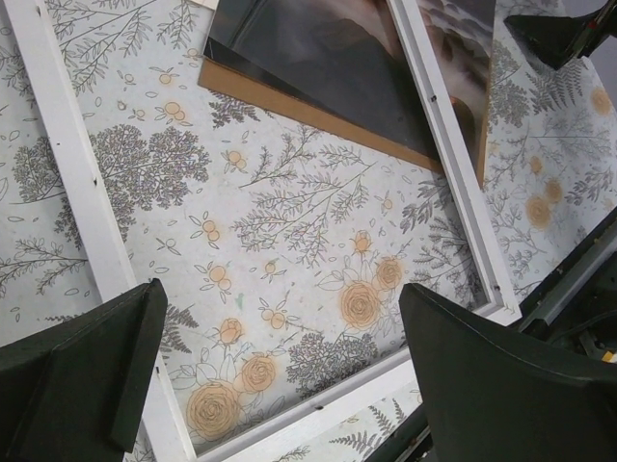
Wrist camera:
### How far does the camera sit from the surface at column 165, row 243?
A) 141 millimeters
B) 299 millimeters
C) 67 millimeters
B

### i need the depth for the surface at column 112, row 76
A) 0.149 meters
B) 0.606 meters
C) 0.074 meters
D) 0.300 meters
D

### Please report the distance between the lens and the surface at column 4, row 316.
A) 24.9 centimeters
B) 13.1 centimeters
A

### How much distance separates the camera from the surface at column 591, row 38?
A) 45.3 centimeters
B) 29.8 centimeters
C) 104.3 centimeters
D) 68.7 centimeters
A

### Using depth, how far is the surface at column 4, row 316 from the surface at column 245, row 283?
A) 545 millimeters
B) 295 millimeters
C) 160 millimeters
C

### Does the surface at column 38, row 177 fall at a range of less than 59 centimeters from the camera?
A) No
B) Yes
B

